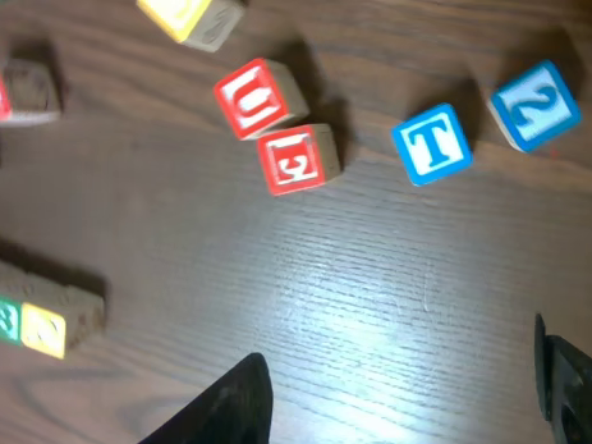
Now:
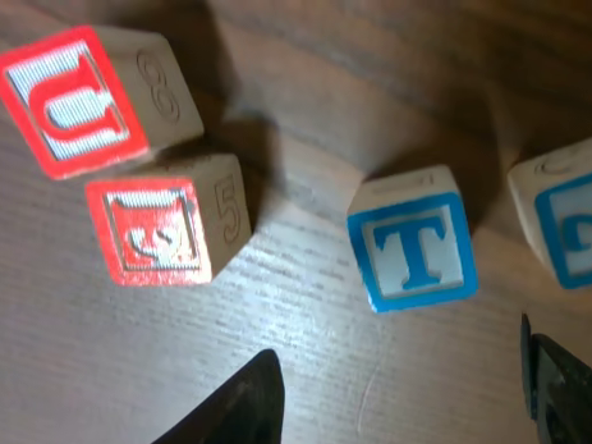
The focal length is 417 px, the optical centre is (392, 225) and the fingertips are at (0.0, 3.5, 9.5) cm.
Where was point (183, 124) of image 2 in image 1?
[300, 106]
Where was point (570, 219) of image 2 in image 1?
[515, 106]
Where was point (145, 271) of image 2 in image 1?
[287, 183]
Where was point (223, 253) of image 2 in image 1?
[328, 174]
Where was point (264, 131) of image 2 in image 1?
[342, 106]
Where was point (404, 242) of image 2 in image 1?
[425, 138]
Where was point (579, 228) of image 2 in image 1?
[522, 110]
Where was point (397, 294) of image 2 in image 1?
[427, 173]
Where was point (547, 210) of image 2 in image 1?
[501, 103]
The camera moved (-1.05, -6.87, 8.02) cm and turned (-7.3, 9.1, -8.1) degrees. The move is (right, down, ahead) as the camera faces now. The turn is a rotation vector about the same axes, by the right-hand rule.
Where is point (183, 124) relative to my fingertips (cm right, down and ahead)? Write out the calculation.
Same point in image 1: (300, 106)
Lens distortion: small
Without the rotation = (300, 106) rotated by (7.3, -9.1, 8.1) degrees = (245, 21)
Disparity in y = 21 - 124 = -103 px
Pixels from centre = 21 - 225 = -204 px
Depth = (focal length × move down - pixels from centre × move ahead) / disparity = (417 × (-6.87) - (-204) × 8.02) / (-103) = (-2864.79 - (-1636.08)) / (-103) = -1228.71 / (-103) = 11.9 cm
Right of the camera = (x - centre x) × depth / focal length = (183 - 392) × 11.9 / 417 = -6.0 cm
Down from the camera = (y - centre y) × depth / focal length = (124 - 225) × 11.9 / 417 = -2.9 cm
From the fingertips = (right, down, depth) - fingertips = (-6.0, -2.9, 11.9) - (0.0, 3.5, 9.5) = (-6.0, -6.4, 2.4) cm
Is that point where the fingertips would close? no
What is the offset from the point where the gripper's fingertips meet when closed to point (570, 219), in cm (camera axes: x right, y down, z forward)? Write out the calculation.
Same point in image 1: (515, 106)
Lens distortion: small
Without the rotation = (515, 106) rotated by (7.3, -9.1, 8.1) degrees = (469, 66)
Disparity in y = 66 - 219 = -153 px
Pixels from centre = 66 - 225 = -159 px
Depth = (focal length × move down - pixels from centre × move ahead) / disparity = (417 × (-6.87) - (-159) × 8.02) / (-153) = (-2864.79 - (-1275.18)) / (-153) = -1589.61 / (-153) = 10.4 cm
Right of the camera = (x - centre x) × depth / focal length = (570 - 392) × 10.4 / 417 = 4.4 cm
Down from the camera = (y - centre y) × depth / focal length = (219 - 225) × 10.4 / 417 = -0.1 cm
From the fingertips = (right, down, depth) - fingertips = (4.4, -0.1, 10.4) - (0.0, 3.5, 9.5) = (4.4, -3.6, 0.9) cm
Is that point where the fingertips would close? no
